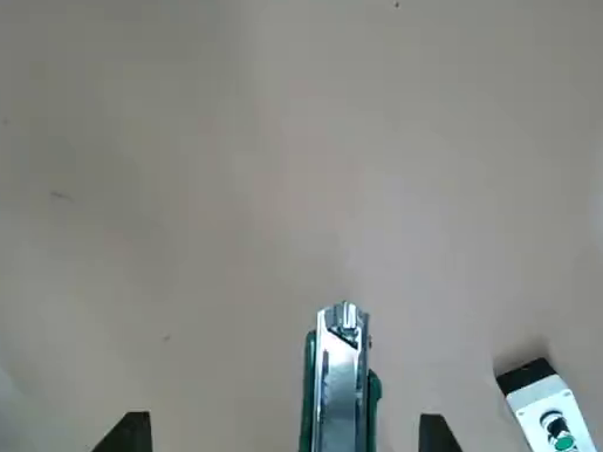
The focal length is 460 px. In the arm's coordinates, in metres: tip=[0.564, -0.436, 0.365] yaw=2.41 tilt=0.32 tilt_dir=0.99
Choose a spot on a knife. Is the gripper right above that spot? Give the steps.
Knife: pixel (340, 406)
Going straight down, the gripper lands at: (292, 177)
Gap right in the picture ~ 0.020 m
Gap up in the picture ~ -0.018 m
Picture right, in the arm's axes = (cos(yaw), sin(yaw)) = (cos(2.41), sin(2.41)) = (-0.744, 0.668)
Picture up, in the arm's axes = (-sin(yaw), cos(yaw)) = (-0.668, -0.744)
Move = gap right * picture right + gap up * picture up = 0.020 * (-0.744, 0.668) + (-0.018) * (-0.668, -0.744) = (-0.003, 0.027) m
Goal = tip + move = (0.564, -0.436) + (-0.003, 0.027) = (0.561, -0.409) m
Length of the move = sqrt((-0.003)**2 + 0.027**2) = 0.027 m
Lined up (within 0.02 m)? 0.027 >= 0.02, so no
